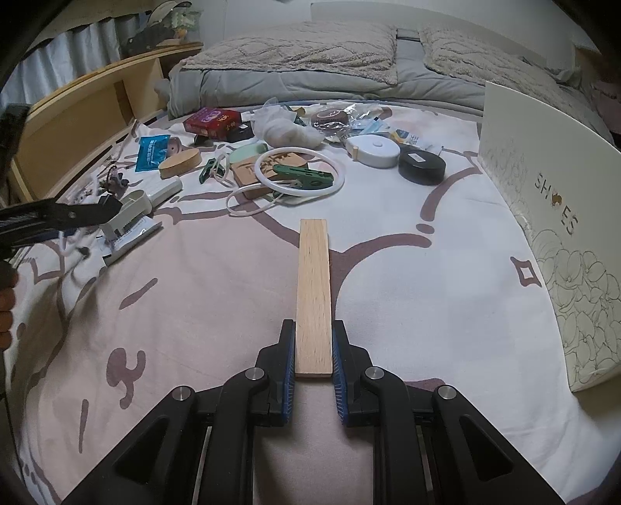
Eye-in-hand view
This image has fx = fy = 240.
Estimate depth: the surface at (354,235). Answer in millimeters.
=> 155 mm.
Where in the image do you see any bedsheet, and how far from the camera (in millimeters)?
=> (427,272), 129 mm
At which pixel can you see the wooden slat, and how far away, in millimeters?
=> (313,295), 118 mm
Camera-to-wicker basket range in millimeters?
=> Not in frame.
